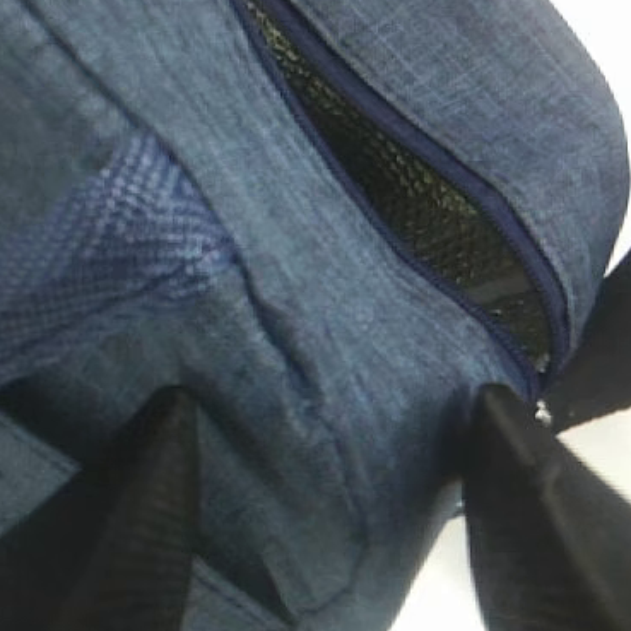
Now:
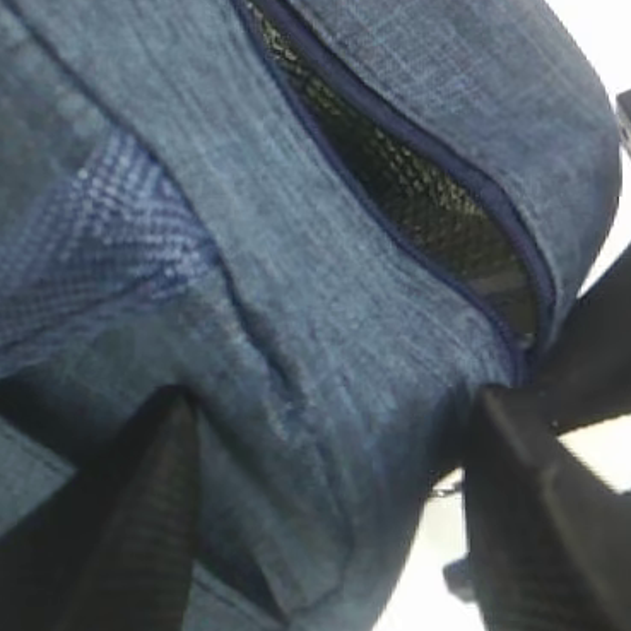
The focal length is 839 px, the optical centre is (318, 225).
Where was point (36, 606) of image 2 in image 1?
on the gripper
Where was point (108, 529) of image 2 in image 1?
on the gripper
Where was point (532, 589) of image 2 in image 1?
on the gripper
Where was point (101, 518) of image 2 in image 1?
on the gripper
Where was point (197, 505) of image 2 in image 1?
on the gripper
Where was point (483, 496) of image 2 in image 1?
on the gripper
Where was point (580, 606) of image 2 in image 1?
on the gripper
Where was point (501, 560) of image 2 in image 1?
on the gripper
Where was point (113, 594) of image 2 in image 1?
on the gripper
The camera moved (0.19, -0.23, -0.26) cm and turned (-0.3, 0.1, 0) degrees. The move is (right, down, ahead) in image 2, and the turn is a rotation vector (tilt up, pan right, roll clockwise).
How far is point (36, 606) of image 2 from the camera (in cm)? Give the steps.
Same point in image 1: it moves with the camera, so can't triangulate
Depth ≈ 6.8 cm
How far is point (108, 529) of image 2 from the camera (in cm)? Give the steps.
Same point in image 1: it moves with the camera, so can't triangulate
Depth ≈ 8.1 cm
